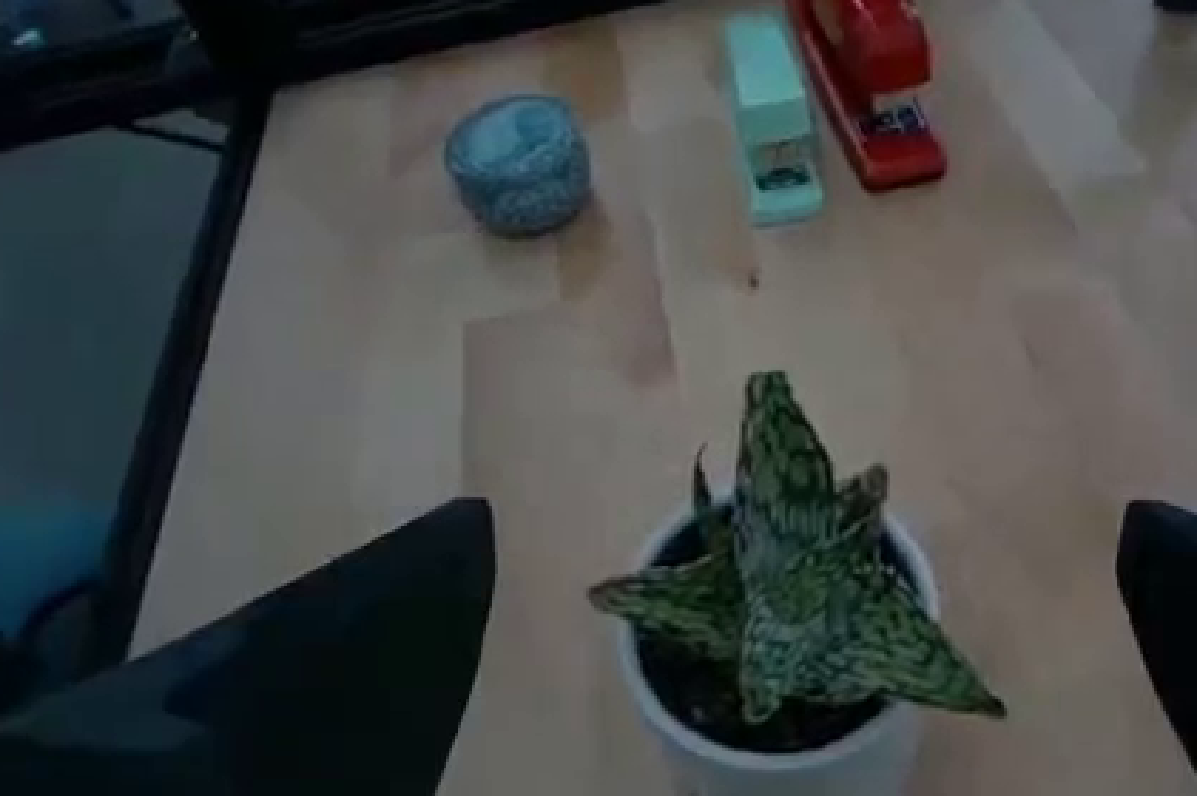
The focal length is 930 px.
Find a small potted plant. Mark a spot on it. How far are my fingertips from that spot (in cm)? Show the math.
Where the fingertips would meet: at (803, 539), depth: about 10.9 cm
Small potted plant: at (786, 649), depth: about 18.8 cm
Ahead = object depth - fingertip depth = 18.8 - 10.9 = 7.9 cm
Right of the fingertips: about 0.4 cm
Down from the fingertips: about 3.6 cm
Straight-line distance = sqrt(ahead^2 + right^2 + down^2) = sqrt(7.9^2 + 0.4^2 + 3.6^2) = 8.7 cm
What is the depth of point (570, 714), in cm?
28.0
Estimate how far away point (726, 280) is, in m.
0.387
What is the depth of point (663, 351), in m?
0.368
